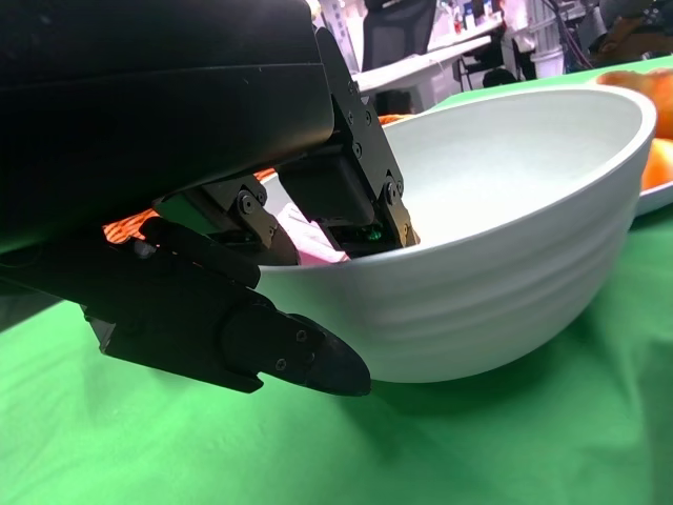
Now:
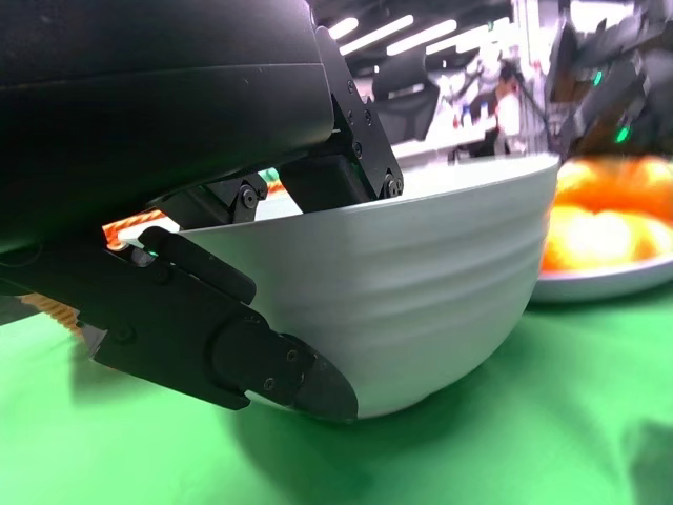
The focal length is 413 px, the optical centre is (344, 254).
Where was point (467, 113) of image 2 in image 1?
[469, 12]
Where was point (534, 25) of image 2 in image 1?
out of view
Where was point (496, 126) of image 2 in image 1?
[502, 23]
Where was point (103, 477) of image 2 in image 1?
[196, 432]
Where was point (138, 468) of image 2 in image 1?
[223, 423]
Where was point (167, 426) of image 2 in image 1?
hidden
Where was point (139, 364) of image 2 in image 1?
on the gripper
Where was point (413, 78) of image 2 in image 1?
out of view
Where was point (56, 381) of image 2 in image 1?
hidden
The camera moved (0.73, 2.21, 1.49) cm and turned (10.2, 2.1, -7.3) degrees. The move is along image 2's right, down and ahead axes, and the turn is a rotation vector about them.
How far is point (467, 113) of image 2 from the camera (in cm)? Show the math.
In image 1: (469, 12)
Lens distortion: small
Corrected for the turn = (469, 12) rotated by (-10.2, -2.1, 7.3) degrees = (466, 119)
Parallax in y = 119 - 113 = 6 px, too small to triangulate
Depth by eye: about 284.6 cm
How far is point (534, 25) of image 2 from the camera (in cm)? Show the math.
In image 1: out of view, so can't triangulate
Depth by eye: about 246.6 cm
